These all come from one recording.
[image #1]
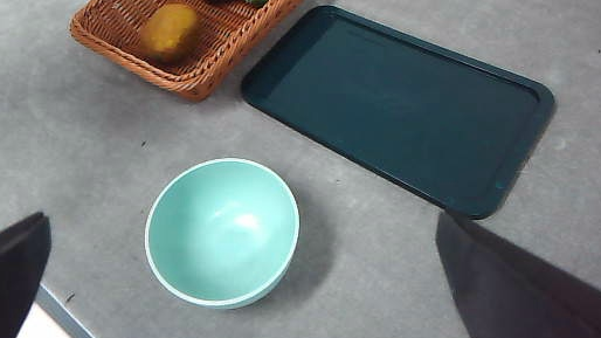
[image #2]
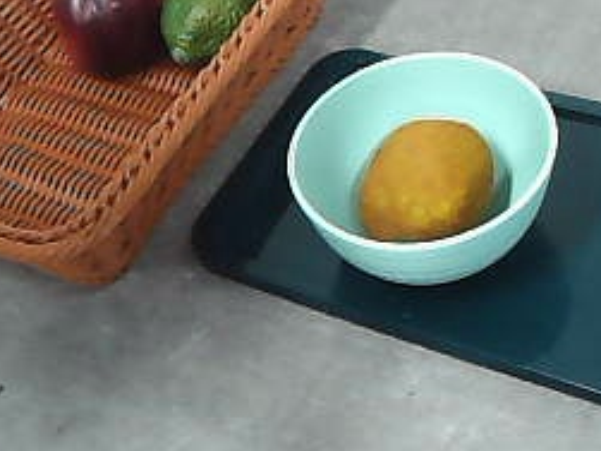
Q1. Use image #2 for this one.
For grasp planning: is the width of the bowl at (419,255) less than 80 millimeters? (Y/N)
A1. N

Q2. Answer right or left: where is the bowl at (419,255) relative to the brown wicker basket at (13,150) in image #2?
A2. right

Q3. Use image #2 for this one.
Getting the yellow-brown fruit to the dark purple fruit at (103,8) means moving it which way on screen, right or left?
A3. left

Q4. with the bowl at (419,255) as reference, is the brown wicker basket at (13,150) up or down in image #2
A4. up

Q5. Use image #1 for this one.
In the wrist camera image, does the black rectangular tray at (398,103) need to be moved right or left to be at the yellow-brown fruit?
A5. left

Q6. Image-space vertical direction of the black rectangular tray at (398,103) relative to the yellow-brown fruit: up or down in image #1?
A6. down

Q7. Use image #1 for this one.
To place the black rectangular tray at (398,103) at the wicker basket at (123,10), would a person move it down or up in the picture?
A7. up

